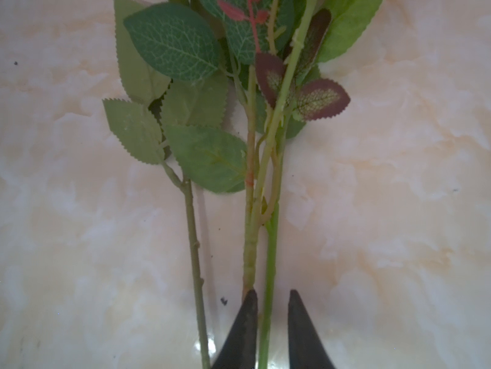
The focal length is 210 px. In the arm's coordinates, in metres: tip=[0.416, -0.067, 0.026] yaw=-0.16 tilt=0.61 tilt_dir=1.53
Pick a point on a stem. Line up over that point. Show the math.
Stem: at (183, 185)
Going straight down, the gripper lands at: (271, 293)
Offset right in the image: about -0.049 m
Offset up in the image: about 0.053 m
Image right, in the arm's axes = (cos(yaw), sin(yaw)) = (cos(-0.16), sin(-0.16)) = (0.987, -0.159)
Image up, in the arm's axes = (-sin(yaw), cos(yaw)) = (0.159, 0.987)
Move = offset right * image right + offset up * image up = -0.049 * (0.987, -0.159) + 0.053 * (0.159, 0.987) = (-0.040, 0.060) m
Goal = tip + move = (0.416, -0.067) + (-0.040, 0.060) = (0.376, -0.007) m
Length of the move = sqrt((-0.040)^2 + 0.060^2) = 0.072 m
Lined up before the move (within 0.02 m)? 0.072 >= 0.02, so no
